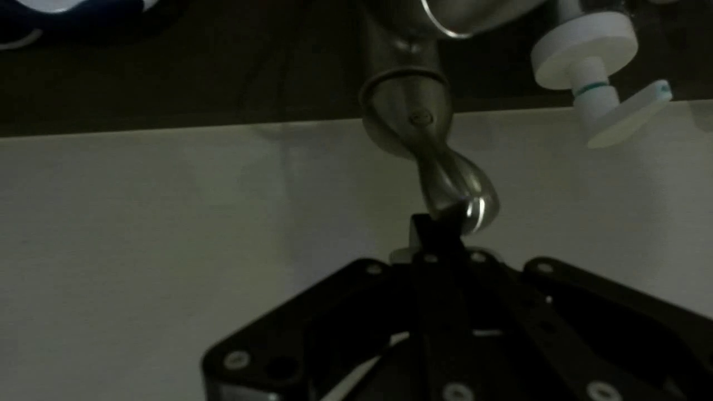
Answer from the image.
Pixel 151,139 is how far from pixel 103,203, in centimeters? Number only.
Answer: 6.2
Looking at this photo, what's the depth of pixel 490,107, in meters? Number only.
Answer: 0.335
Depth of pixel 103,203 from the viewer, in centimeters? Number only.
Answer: 32.0
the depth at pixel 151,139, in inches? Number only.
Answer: 12.8
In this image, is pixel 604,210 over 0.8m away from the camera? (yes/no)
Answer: No.
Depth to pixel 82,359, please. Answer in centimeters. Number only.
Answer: 30.9
